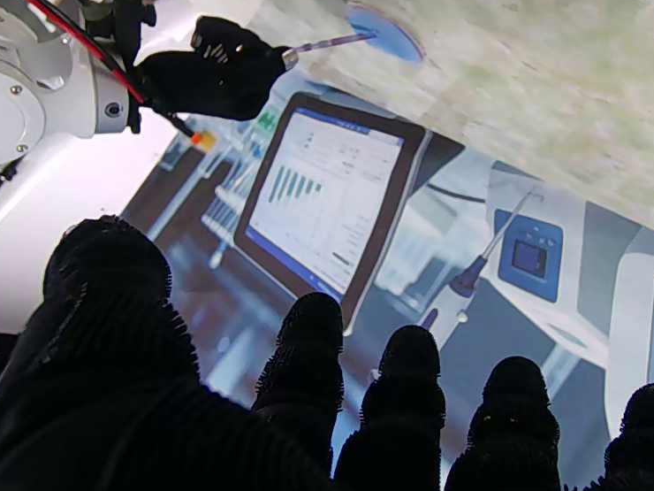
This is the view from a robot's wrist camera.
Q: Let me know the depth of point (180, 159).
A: 124.3 centimetres
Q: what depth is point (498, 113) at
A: 47.2 centimetres
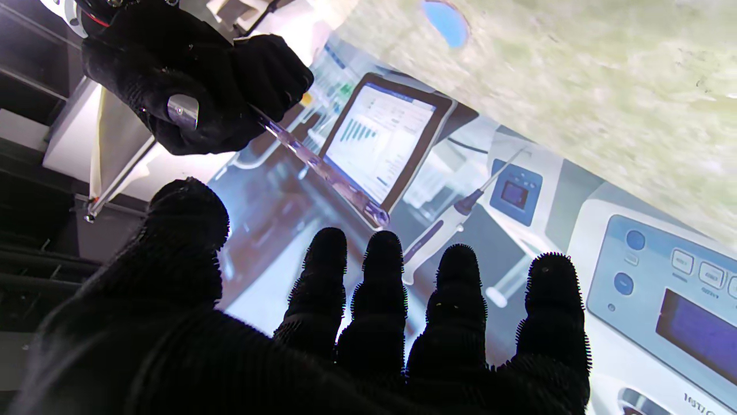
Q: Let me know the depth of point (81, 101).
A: 254.2 centimetres
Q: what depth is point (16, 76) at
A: 265.7 centimetres
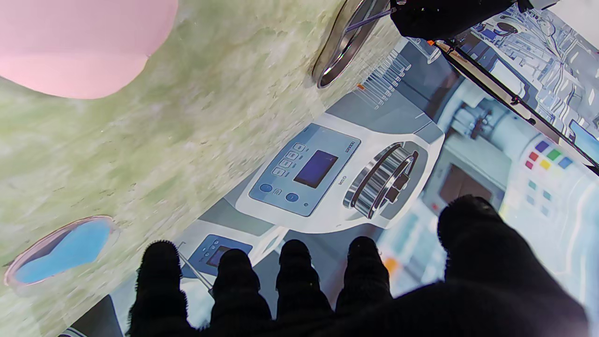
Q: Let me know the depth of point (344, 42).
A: 41.6 centimetres
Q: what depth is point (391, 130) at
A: 86.8 centimetres
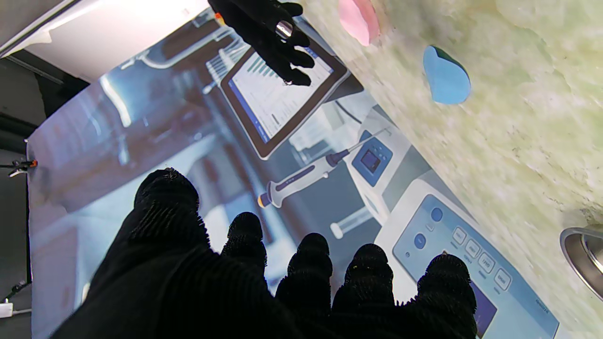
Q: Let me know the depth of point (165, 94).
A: 98.4 centimetres
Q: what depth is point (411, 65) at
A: 37.4 centimetres
